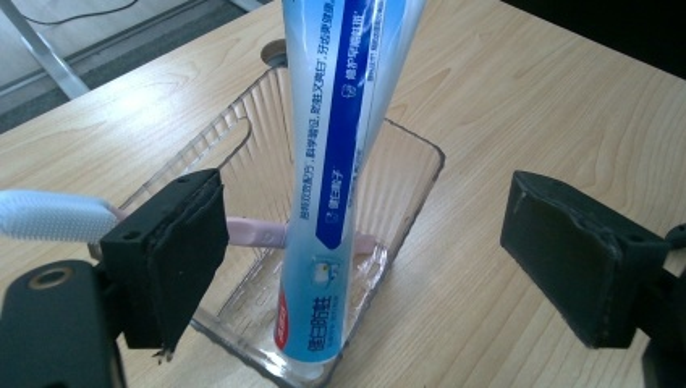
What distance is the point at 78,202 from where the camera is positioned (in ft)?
0.330

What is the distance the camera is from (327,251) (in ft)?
0.463

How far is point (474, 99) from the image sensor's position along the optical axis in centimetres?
32.2

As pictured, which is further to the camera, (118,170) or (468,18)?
(468,18)

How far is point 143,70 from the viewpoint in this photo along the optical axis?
336mm

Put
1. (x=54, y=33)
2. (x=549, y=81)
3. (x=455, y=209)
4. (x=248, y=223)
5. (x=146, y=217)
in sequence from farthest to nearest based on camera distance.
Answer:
(x=54, y=33), (x=549, y=81), (x=455, y=209), (x=248, y=223), (x=146, y=217)

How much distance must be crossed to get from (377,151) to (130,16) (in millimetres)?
1671

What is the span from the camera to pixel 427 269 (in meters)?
0.233

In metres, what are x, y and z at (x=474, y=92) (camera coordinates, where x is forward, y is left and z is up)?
(0.326, -0.123, 0.095)

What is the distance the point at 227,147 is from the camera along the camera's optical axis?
0.501 ft

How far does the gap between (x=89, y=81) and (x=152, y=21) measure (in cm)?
37.2

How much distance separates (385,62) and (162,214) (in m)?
0.092

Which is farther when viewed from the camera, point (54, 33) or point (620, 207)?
point (54, 33)

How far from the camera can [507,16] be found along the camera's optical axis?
0.396 meters

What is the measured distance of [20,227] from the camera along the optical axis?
3.59 inches

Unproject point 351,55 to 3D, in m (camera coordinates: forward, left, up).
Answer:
(0.122, -0.003, 0.048)

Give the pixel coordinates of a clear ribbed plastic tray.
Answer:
[408, 162]

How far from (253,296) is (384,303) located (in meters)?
0.082
